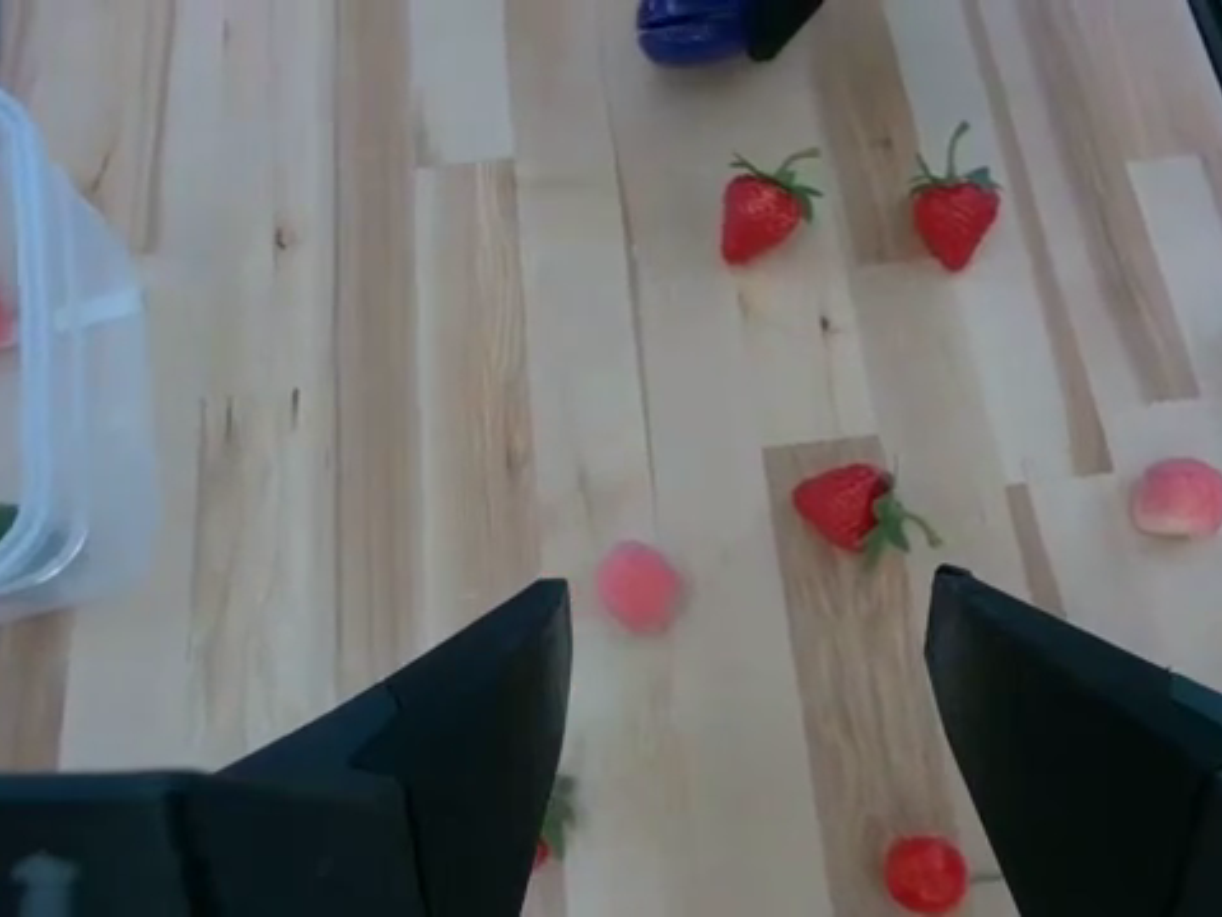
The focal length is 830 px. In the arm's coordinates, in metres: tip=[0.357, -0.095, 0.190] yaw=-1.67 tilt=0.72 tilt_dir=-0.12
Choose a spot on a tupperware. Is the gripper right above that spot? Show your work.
Tupperware: at (64, 357)
Going straight down, the gripper lands at: (694, 723)
Offset right in the picture ≈ -0.195 m
Offset up in the picture ≈ 0.102 m
Picture right, in the arm's axes = (cos(yaw), sin(yaw)) = (cos(-1.67), sin(-1.67)) = (-0.099, -0.995)
Picture up, in the arm's axes = (-sin(yaw), cos(yaw)) = (0.995, -0.099)
Move = offset right × picture right + offset up × picture up = -0.195 × (-0.099, -0.995) + 0.102 × (0.995, -0.099) = (0.121, 0.184) m
New position = tip + move = (0.357, -0.095) + (0.121, 0.184) = (0.478, 0.089) m
Distance to move = √(0.121² + 0.184²) = 0.220 m
Lined up (within 0.02 m)? 0.220 ≥ 0.02, so no
